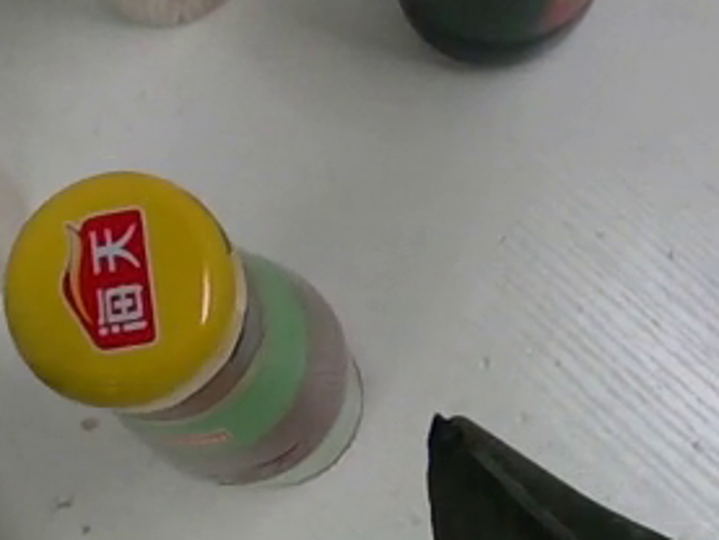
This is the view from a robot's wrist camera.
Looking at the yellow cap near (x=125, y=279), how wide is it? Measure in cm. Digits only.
3.2
